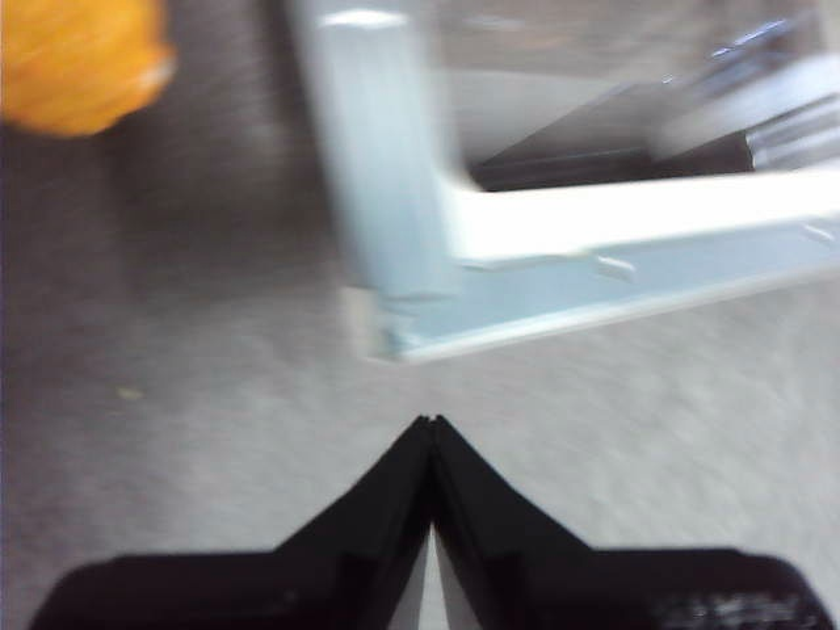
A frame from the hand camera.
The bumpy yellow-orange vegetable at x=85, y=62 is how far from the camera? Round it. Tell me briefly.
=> 13 centimetres.
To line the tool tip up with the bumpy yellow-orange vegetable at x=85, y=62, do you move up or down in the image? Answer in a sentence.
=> Go up.
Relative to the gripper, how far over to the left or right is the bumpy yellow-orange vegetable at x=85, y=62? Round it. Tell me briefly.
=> Maybe 7 centimetres to the left.
